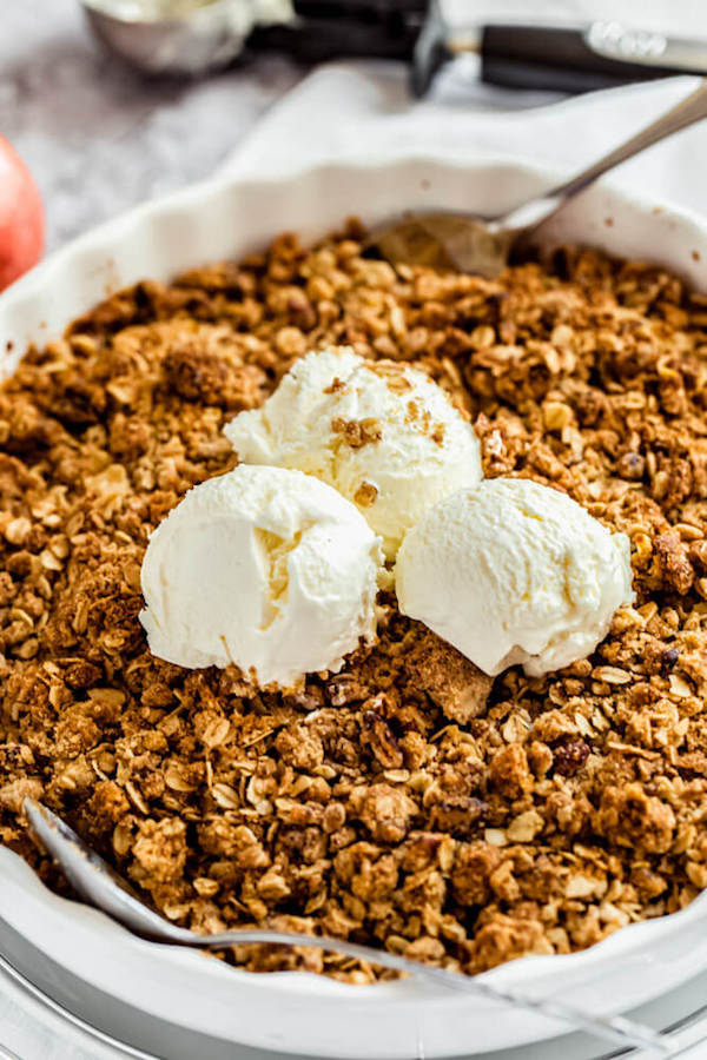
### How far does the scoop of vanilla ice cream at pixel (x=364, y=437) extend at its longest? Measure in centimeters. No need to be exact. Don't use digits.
six centimetres

